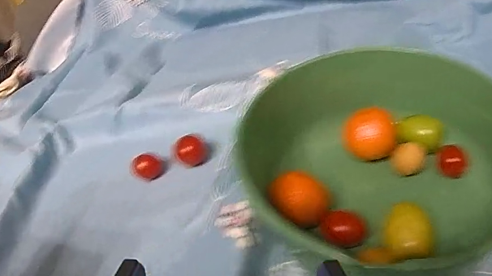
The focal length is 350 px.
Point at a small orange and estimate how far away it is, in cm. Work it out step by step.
Location: (294, 193)
Opposite edges: (274, 179), (323, 214)
Apparent size = sqrt((323 - 274)^2 + (214 - 179)^2) = 60 px
Actual size: about 4.2 cm
Distance from the camera = focal length * actual size / apparent size = 350 * 4.2 / 60 = 24.5 cm
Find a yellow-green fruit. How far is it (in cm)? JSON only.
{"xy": [407, 237], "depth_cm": 19.0}
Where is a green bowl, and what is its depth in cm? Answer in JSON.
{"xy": [290, 127], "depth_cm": 28.3}
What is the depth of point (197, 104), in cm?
36.8
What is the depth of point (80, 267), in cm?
28.0
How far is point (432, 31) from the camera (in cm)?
36.5
